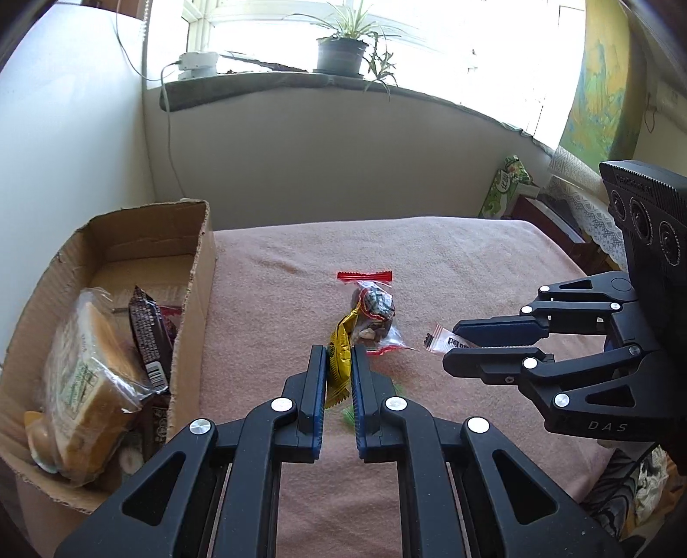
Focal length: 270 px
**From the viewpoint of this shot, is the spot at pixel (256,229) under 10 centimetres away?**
No.

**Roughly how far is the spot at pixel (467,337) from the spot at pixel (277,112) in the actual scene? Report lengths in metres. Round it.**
0.64 metres.

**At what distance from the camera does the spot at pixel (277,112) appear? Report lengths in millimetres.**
548 millimetres.

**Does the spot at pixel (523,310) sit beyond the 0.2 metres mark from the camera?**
No.

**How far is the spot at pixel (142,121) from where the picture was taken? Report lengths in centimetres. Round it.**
42 centimetres.

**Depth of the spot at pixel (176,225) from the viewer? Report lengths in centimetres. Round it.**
23 centimetres.

